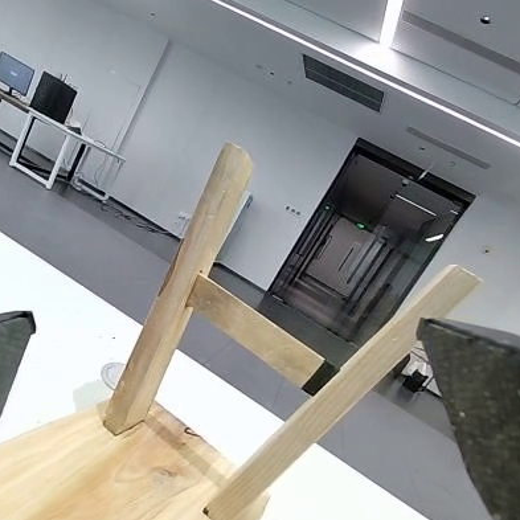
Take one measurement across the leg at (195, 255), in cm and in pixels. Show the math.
Physical span ≈ 20.9 cm
Edge pixels: (117, 433), (243, 150)
Span in the image = √((243 − 117)² + (433 − 150)²) = 310 px
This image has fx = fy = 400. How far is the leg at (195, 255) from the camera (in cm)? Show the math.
Depth = focal length × physical span ÷ span in the image = 400 × 20.9 ÷ 310 = 27.0 cm
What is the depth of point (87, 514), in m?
0.206
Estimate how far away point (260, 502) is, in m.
0.283
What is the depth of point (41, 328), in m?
0.379
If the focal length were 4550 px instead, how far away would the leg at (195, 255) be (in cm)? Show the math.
Depth = focal length × physical span ÷ span in the image = 4550 × 20.9 ÷ 310 = 306.8 cm
